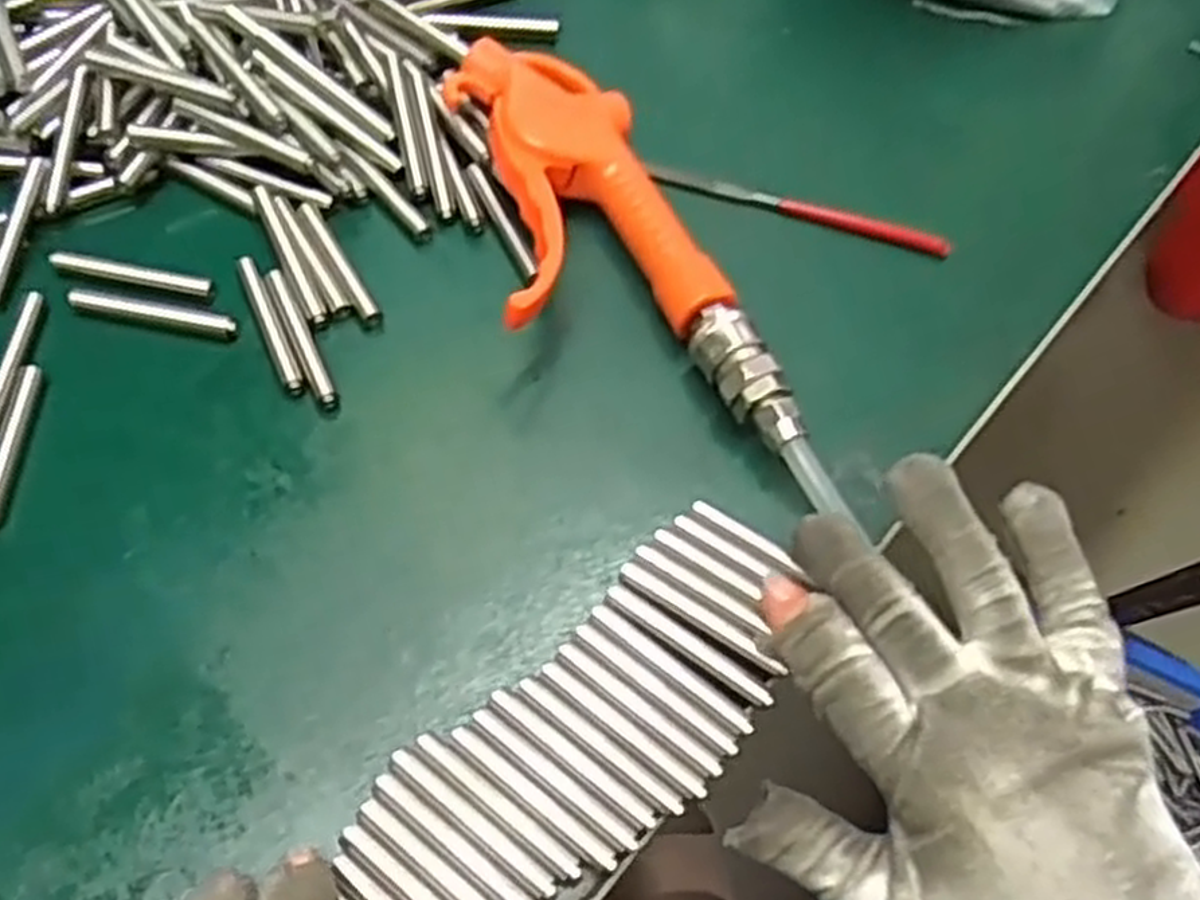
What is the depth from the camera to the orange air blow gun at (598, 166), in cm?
36.6
